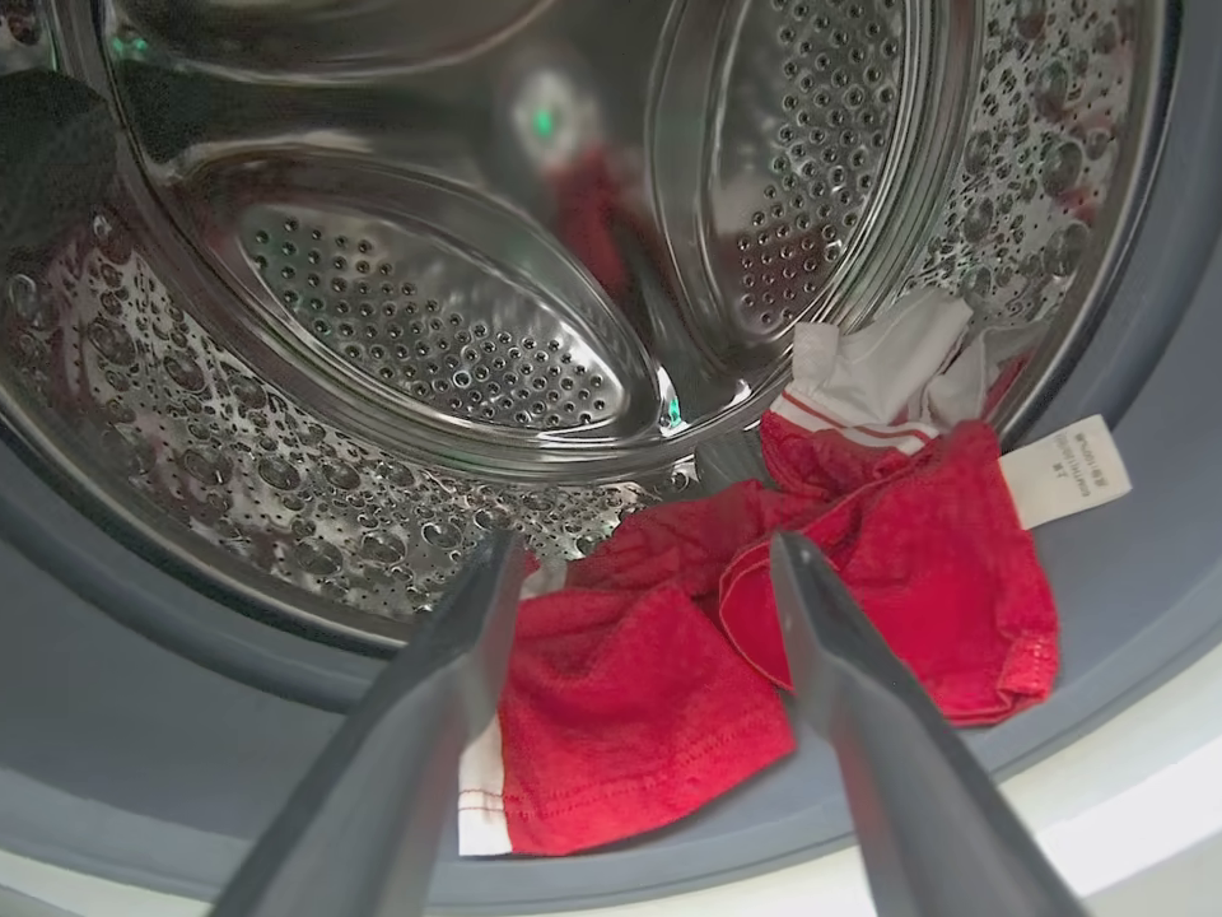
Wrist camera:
Determine whether the white paper label is narrower than 2.8 inches. Reply YES or NO.
YES
